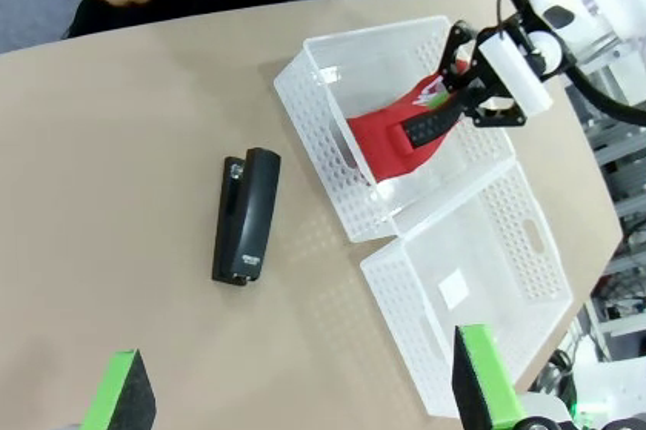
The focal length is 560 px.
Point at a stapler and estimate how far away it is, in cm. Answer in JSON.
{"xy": [245, 214], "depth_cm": 46.2}
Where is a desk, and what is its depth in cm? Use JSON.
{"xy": [28, 217], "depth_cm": 40.9}
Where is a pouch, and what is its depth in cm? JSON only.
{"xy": [392, 132], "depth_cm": 51.8}
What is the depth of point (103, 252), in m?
0.434
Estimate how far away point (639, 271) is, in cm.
239.1
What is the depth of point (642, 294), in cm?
239.7
